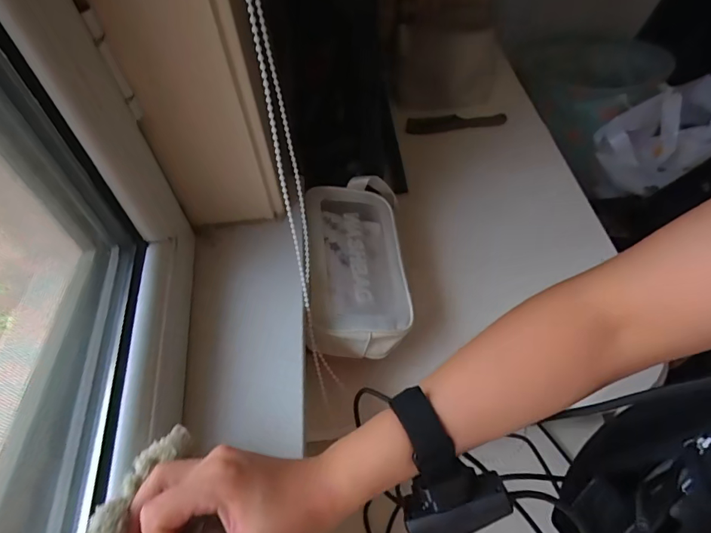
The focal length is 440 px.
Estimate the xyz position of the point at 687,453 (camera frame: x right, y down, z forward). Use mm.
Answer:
(261, 147, 349)

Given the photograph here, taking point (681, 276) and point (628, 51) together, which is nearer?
point (681, 276)

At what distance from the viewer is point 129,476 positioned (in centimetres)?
29.0

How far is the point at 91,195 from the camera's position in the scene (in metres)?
0.370

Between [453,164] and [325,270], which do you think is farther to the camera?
[453,164]

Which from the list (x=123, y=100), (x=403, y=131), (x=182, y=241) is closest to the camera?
(x=123, y=100)

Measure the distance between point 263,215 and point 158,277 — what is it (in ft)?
0.501

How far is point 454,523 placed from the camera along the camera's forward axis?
0.287 metres

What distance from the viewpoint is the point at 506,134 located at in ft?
2.854

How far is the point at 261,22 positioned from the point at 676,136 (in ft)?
2.639

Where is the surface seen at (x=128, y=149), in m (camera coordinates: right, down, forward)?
(-0.200, -0.104, 0.391)

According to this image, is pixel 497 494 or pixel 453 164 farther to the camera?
pixel 453 164

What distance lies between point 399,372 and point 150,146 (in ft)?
1.295

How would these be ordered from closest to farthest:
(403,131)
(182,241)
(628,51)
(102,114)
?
1. (102,114)
2. (182,241)
3. (403,131)
4. (628,51)

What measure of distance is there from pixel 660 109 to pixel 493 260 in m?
0.418

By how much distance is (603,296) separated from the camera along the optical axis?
0.279 metres

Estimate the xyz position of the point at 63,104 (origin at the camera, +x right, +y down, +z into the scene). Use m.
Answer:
(-0.207, -0.115, 0.314)

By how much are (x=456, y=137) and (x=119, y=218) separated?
649 mm

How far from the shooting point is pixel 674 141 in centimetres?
81.2

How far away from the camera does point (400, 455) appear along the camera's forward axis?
0.938ft

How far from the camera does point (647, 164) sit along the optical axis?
85.4 cm

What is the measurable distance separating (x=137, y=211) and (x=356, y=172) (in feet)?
1.436

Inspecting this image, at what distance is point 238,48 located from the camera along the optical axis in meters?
0.376
